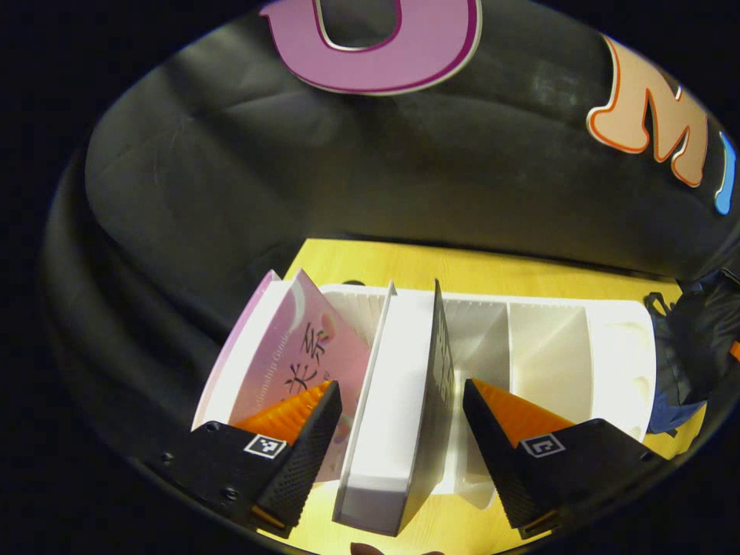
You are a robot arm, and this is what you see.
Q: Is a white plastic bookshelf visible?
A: Yes.
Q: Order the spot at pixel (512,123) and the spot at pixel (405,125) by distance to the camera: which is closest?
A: spot at pixel (512,123)
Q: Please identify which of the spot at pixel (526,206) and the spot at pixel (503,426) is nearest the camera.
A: spot at pixel (503,426)
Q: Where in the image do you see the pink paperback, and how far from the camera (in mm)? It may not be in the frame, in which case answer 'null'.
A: (304,362), 148 millimeters
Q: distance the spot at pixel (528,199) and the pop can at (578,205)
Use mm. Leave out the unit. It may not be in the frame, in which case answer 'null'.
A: null
